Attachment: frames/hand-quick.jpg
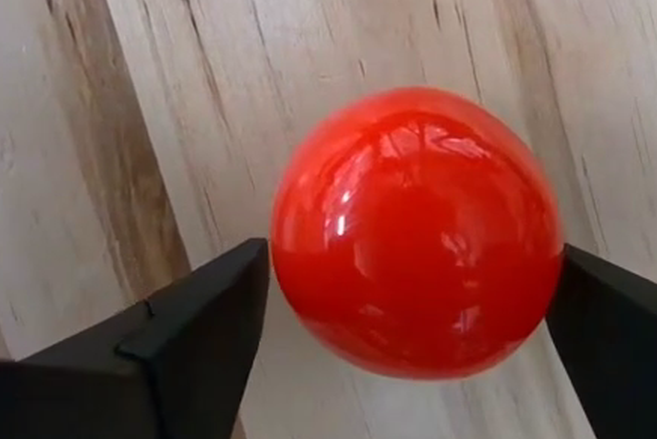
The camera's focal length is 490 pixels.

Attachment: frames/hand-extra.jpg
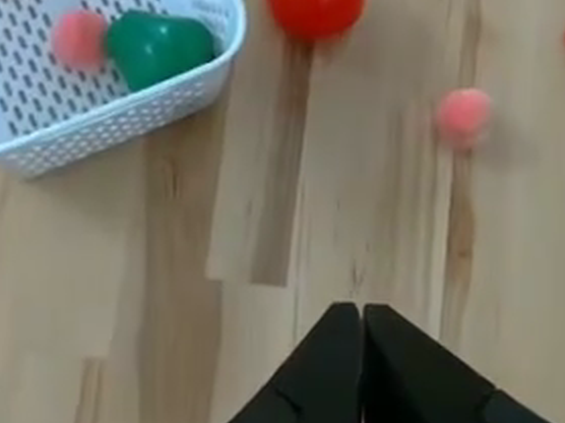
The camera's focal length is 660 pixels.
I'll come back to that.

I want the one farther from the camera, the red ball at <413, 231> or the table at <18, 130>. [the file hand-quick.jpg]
The table, it's more distant.
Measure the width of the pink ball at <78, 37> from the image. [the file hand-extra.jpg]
26 mm wide.
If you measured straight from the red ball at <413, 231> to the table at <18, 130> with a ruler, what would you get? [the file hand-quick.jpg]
It comes to 92 mm.
